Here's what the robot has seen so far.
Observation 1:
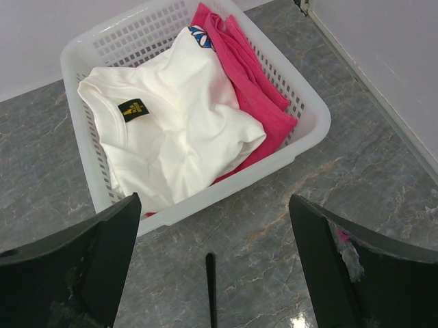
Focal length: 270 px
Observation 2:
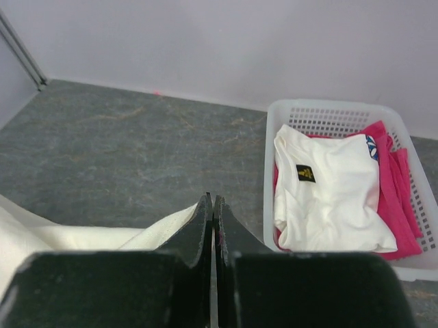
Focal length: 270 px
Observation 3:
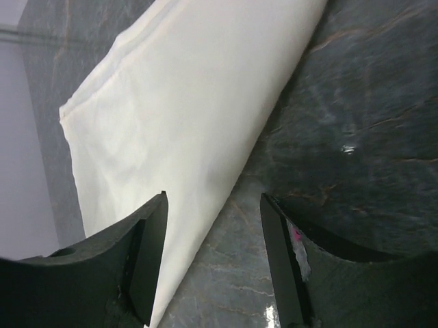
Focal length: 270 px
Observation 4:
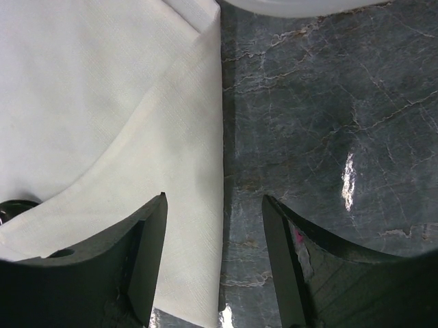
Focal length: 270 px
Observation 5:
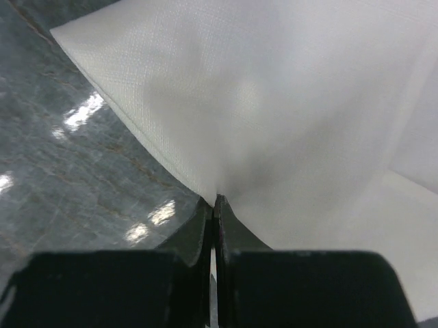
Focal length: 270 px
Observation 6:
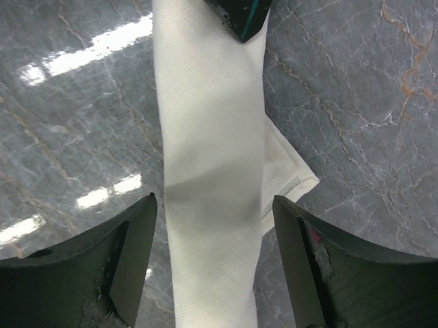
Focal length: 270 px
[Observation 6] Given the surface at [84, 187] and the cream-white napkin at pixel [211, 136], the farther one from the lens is the surface at [84, 187].
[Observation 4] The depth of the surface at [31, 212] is 22.9 cm.
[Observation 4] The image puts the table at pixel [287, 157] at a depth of 16.6 cm.
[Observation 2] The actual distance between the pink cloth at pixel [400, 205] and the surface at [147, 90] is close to 67.3 cm.
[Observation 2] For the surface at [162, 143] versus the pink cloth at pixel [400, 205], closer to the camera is the pink cloth at pixel [400, 205].
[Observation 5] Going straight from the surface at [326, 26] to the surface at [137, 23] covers 9.1 cm.
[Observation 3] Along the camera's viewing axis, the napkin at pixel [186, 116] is 19.4 cm out.
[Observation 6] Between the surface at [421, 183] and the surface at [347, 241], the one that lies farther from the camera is the surface at [421, 183].
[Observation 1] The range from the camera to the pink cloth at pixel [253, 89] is 32.4 cm.
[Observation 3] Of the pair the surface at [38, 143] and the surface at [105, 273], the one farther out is the surface at [38, 143].
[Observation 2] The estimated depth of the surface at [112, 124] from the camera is 70.3 cm.
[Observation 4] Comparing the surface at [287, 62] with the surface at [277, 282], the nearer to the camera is the surface at [277, 282].
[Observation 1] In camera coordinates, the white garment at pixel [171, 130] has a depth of 36.7 cm.
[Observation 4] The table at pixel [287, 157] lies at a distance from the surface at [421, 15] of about 9.7 cm.
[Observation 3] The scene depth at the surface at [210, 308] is 21.2 cm.
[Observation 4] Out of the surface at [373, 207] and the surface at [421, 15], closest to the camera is the surface at [421, 15].
